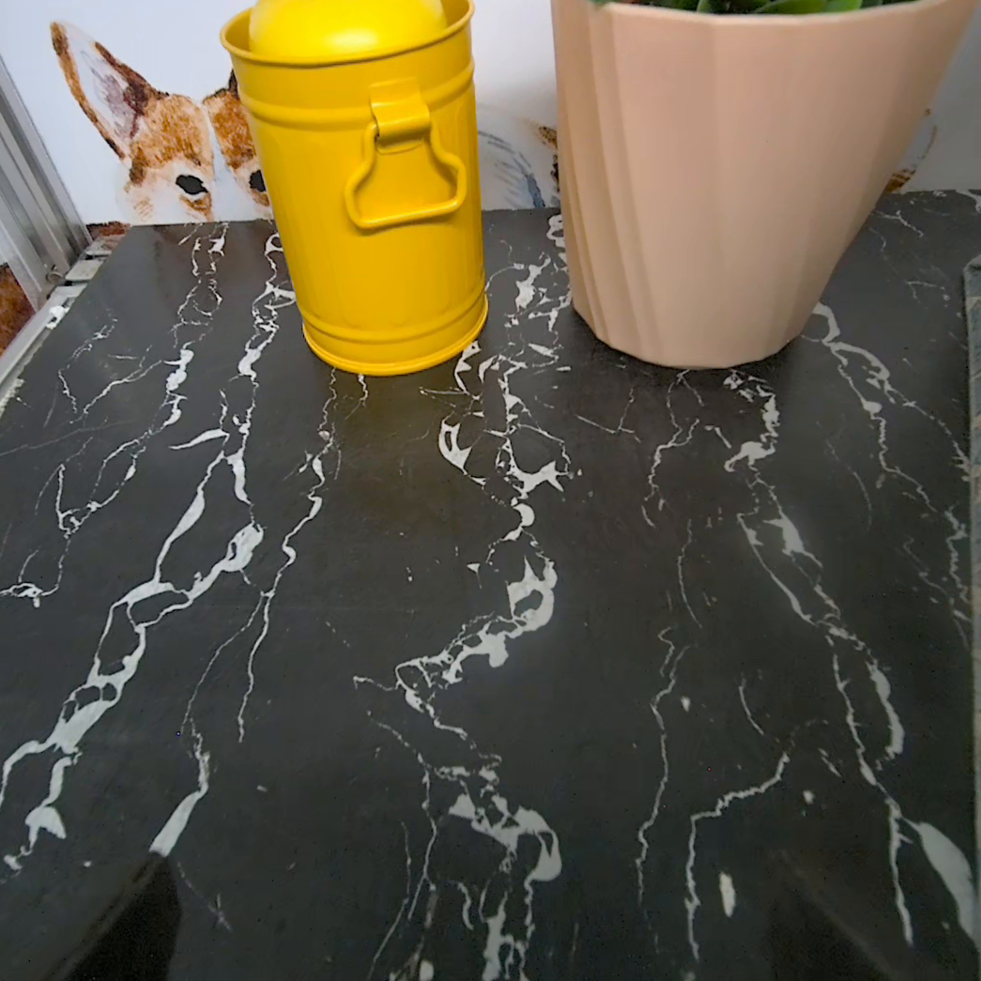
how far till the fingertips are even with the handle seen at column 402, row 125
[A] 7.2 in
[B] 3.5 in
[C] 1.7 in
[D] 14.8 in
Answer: A
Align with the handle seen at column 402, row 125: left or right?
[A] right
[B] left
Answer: B
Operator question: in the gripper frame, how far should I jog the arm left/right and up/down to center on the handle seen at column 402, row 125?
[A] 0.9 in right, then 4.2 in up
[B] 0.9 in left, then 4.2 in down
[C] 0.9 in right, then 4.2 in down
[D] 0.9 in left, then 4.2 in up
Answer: D
